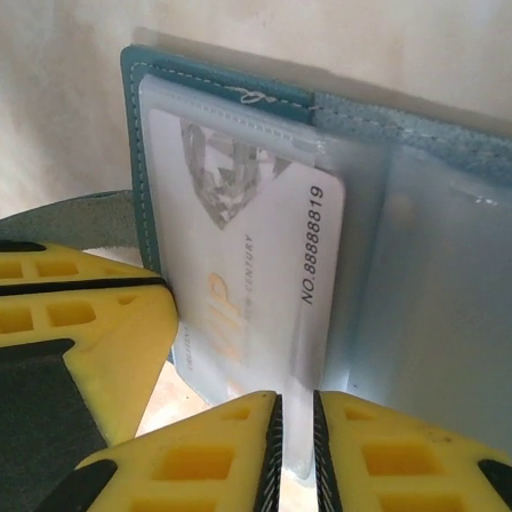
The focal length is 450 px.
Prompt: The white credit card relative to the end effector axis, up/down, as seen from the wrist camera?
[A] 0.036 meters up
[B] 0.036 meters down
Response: A

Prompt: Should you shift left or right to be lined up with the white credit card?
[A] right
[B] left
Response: B

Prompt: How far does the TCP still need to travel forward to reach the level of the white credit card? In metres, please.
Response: 0.017 meters.

